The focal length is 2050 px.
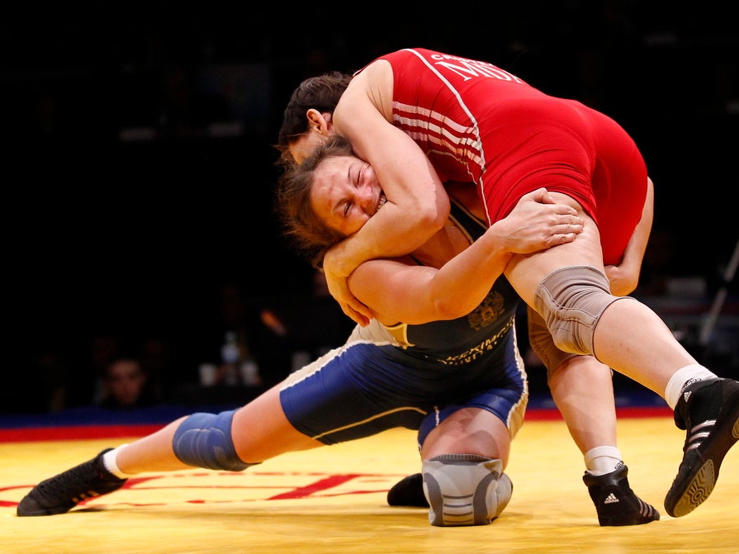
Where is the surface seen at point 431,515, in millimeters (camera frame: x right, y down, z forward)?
(130, 500, 4292)

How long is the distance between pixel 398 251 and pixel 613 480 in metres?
0.63

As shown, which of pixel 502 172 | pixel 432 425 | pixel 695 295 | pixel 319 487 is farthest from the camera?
pixel 695 295

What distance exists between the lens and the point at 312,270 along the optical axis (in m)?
14.6

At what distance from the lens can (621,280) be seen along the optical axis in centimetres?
427

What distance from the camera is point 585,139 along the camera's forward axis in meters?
3.80

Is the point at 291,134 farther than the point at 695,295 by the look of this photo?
No

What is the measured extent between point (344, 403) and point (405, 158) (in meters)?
0.95

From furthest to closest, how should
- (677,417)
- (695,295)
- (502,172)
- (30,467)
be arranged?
(695,295), (30,467), (502,172), (677,417)

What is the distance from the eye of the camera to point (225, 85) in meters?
14.3

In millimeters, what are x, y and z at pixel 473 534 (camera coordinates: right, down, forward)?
(199, 493, 3913)

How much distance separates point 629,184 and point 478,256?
725 mm

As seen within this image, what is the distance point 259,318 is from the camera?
40.2ft

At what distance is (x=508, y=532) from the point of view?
3926 mm

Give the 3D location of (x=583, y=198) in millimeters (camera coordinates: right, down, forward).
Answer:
(373, -137, 3566)

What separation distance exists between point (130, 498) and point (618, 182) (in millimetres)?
2004

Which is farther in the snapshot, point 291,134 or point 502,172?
point 291,134

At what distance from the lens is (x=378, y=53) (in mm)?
13383

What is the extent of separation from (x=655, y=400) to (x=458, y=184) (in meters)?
5.89

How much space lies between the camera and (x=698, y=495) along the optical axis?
2.91m

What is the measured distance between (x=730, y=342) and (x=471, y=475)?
847 cm

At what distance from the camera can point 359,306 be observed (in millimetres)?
4172
